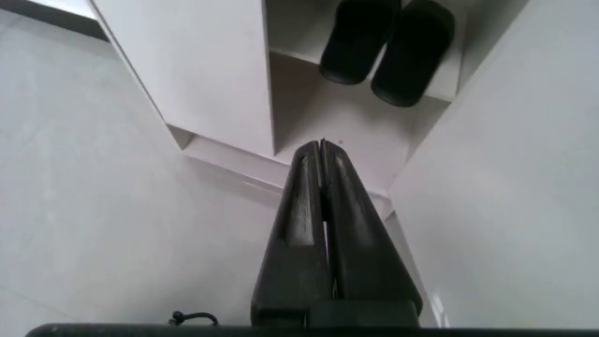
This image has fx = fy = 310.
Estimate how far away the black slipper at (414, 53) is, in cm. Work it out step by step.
Real span ≈ 8.9 cm
Edges: (389, 41), (437, 65)
Span in the image = √((437 − 389)² + (65 − 41)²) = 54 px
Distance from the camera = focal length × real span ÷ span in the image = 310 × 8.9 ÷ 54 = 51.1 cm
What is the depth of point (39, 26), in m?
1.09
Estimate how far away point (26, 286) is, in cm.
75.0
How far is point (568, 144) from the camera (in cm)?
25.9
